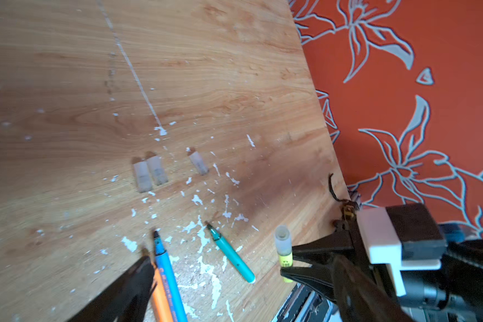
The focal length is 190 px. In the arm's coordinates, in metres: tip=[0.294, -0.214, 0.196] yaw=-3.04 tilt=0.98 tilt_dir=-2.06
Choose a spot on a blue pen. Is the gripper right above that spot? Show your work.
Blue pen: at (162, 255)
Spot straight below the gripper: (144, 240)
Gap right in the image ≈ 0.018 m
Gap up in the image ≈ -0.017 m
Image right, in the arm's axes = (cos(yaw), sin(yaw)) = (cos(-3.04), sin(-3.04)) = (-0.995, -0.101)
Image up, in the arm's axes = (-sin(yaw), cos(yaw)) = (0.101, -0.995)
Move = gap right × image right + gap up × image up = 0.018 × (-0.995, -0.101) + (-0.017) × (0.101, -0.995) = (-0.020, 0.015) m
Target = tip + move = (0.294, -0.214) + (-0.020, 0.015) = (0.274, -0.199) m
Distance to move = √((-0.020)² + 0.015²) = 0.025 m
Lined up (within 0.02 m)? 0.025 ≥ 0.02, so no
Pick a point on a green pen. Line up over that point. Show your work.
Green pen: at (221, 242)
Spot straight below the gripper: (144, 240)
Gap right in the image ≈ 0.105 m
Gap up in the image ≈ -0.009 m
Image right, in the arm's axes = (cos(yaw), sin(yaw)) = (cos(-3.04), sin(-3.04)) = (-0.995, -0.101)
Image up, in the arm's axes = (-sin(yaw), cos(yaw)) = (0.101, -0.995)
Move = gap right × image right + gap up × image up = 0.105 × (-0.995, -0.101) + (-0.009) × (0.101, -0.995) = (-0.105, -0.002) m
Target = tip + move = (0.294, -0.214) + (-0.105, -0.002) = (0.189, -0.216) m
Distance to move = √((-0.105)² + (-0.002)²) = 0.105 m
Lined up before the move (within 0.02 m)? 0.105 ≥ 0.02, so no
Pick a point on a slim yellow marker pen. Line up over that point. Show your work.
Slim yellow marker pen: at (281, 236)
Spot straight below the gripper: (144, 240)
Gap right in the image ≈ 0.084 m
Gap up in the image ≈ 0.007 m
Image right, in the arm's axes = (cos(yaw), sin(yaw)) = (cos(-3.04), sin(-3.04)) = (-0.995, -0.101)
Image up, in the arm's axes = (-sin(yaw), cos(yaw)) = (0.101, -0.995)
Move = gap right × image right + gap up × image up = 0.084 × (-0.995, -0.101) + 0.007 × (0.101, -0.995) = (-0.083, -0.015) m
Target = tip + move = (0.294, -0.214) + (-0.083, -0.015) = (0.211, -0.229) m
Distance to move = √((-0.083)² + (-0.015)²) = 0.084 m
Lined up before the move (within 0.02 m)? 0.084 ≥ 0.02, so no
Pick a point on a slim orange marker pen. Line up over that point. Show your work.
Slim orange marker pen: at (160, 304)
Spot straight below the gripper: (144, 240)
Gap right in the image ≈ 0.022 m
Gap up in the image ≈ -0.066 m
Image right, in the arm's axes = (cos(yaw), sin(yaw)) = (cos(-3.04), sin(-3.04)) = (-0.995, -0.101)
Image up, in the arm's axes = (-sin(yaw), cos(yaw)) = (0.101, -0.995)
Move = gap right × image right + gap up × image up = 0.022 × (-0.995, -0.101) + (-0.066) × (0.101, -0.995) = (-0.029, 0.063) m
Target = tip + move = (0.294, -0.214) + (-0.029, 0.063) = (0.265, -0.151) m
Distance to move = √((-0.029)² + 0.063²) = 0.069 m
Lined up before the move (within 0.02 m)? 0.069 ≥ 0.02, so no
